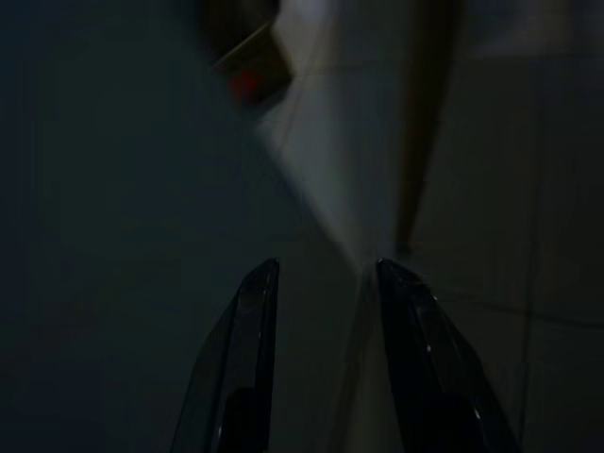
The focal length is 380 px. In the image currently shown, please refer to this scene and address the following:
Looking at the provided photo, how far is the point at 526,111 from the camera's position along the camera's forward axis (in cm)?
83.4

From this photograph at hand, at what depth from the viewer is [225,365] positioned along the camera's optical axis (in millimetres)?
73

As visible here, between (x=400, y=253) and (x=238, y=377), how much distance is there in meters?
0.76

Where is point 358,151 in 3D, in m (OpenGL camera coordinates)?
(0.132, 0.182, -0.927)

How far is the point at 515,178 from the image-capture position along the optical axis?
2.638ft

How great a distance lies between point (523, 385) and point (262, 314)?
739 millimetres

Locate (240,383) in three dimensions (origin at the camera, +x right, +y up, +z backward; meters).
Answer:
(-0.012, -0.029, -0.070)

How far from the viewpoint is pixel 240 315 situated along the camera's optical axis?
0.08 m

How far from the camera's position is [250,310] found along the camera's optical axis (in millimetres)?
85

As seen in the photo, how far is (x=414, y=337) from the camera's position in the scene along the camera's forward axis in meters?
0.08

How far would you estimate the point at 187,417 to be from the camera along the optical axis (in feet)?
0.22

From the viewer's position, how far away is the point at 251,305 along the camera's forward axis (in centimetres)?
8.7

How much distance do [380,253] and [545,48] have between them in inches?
23.79

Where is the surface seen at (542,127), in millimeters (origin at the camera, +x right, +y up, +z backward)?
(509, 211, -813)

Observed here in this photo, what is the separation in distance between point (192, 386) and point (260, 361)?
1.3 cm

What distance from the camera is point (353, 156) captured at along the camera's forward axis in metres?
0.93
